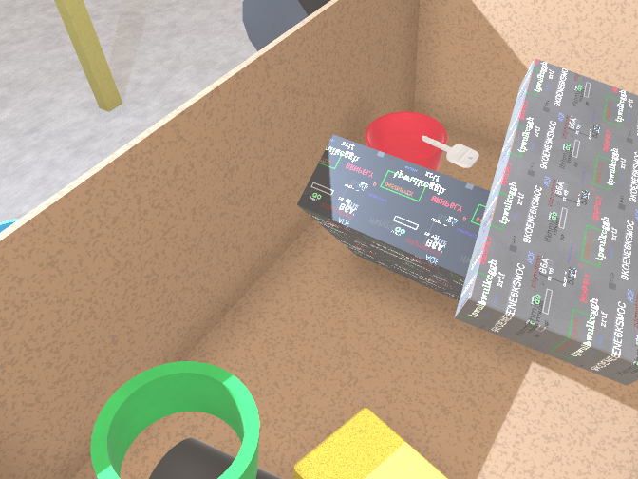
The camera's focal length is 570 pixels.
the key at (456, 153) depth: 55.5cm
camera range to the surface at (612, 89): 39.1cm
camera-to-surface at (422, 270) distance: 46.0cm
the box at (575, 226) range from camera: 32.8cm
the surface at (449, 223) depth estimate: 40.1cm
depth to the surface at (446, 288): 49.3cm
